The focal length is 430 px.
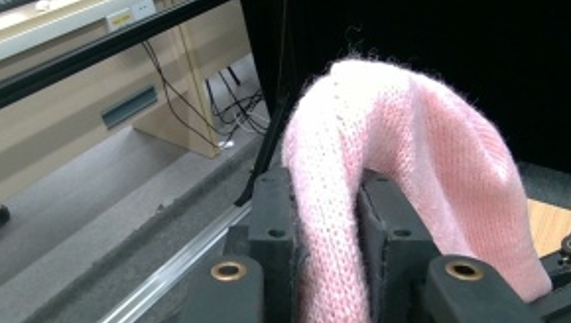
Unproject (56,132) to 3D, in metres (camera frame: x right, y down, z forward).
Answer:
(-0.668, -0.082, 1.233)

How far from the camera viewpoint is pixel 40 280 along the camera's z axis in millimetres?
1324

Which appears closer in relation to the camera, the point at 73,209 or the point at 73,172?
the point at 73,209

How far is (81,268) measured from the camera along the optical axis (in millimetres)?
1343

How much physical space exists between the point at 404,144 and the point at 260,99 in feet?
6.628

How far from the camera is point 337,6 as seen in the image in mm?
1441

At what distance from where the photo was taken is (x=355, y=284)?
83 mm

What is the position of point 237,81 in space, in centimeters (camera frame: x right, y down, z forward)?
(-25.6, -41.9, 227.7)

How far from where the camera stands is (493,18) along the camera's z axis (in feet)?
3.833

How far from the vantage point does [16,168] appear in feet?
3.844

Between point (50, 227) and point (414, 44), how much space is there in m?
1.405

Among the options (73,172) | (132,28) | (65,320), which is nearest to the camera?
(132,28)

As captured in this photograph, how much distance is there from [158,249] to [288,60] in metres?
0.747

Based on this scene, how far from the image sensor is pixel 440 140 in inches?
5.29

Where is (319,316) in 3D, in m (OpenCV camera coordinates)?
(0.007, 0.030, 0.081)

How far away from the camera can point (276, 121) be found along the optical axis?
149.6cm

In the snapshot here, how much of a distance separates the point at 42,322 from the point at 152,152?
822 millimetres

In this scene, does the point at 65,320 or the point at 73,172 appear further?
the point at 73,172

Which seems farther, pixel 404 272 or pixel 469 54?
pixel 469 54

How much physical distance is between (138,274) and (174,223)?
0.224 metres

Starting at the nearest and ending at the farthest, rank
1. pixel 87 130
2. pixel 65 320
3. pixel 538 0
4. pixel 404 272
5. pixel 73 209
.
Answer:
1. pixel 404 272
2. pixel 538 0
3. pixel 65 320
4. pixel 87 130
5. pixel 73 209

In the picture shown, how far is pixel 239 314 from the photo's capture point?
0.060 metres

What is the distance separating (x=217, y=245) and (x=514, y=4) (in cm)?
107.8
